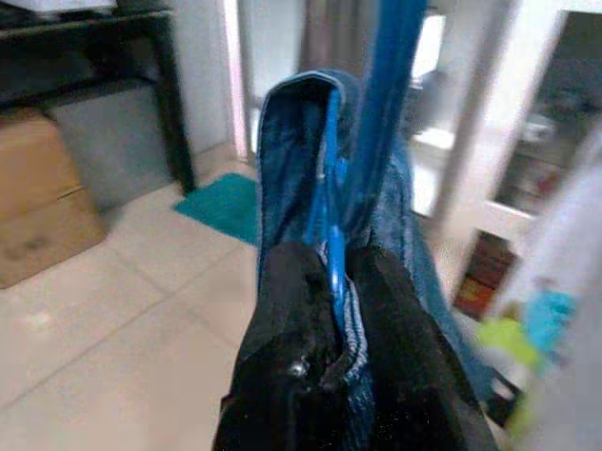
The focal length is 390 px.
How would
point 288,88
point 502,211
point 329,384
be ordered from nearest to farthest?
point 329,384 < point 288,88 < point 502,211

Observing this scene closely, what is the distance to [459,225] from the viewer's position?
31.75 inches

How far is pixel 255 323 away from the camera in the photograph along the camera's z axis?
0.068 meters

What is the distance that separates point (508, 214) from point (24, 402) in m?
1.176

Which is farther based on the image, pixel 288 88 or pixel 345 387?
pixel 288 88

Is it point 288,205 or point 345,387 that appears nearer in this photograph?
point 345,387

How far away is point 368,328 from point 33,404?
45.08 inches

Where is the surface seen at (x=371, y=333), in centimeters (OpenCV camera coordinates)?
(1.2, 1.9, 6.6)

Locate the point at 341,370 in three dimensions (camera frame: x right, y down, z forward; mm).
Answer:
(7, 24, 63)

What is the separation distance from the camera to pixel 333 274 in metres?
0.078

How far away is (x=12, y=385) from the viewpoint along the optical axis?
0.954 m

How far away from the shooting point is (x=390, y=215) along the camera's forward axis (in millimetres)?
114

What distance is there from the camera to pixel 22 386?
3.120 ft

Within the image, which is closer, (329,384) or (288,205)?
(329,384)

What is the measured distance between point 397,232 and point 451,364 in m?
0.056

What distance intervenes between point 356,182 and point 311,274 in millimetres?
20

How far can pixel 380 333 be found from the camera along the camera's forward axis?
65mm

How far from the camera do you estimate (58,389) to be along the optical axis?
0.942 m

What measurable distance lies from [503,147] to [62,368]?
1160 mm

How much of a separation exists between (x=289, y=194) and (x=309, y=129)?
2.6cm

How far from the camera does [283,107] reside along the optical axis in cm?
13.8

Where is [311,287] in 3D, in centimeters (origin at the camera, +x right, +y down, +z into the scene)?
(0.2, 1.2, 7.1)

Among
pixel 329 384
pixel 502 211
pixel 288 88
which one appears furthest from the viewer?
pixel 502 211
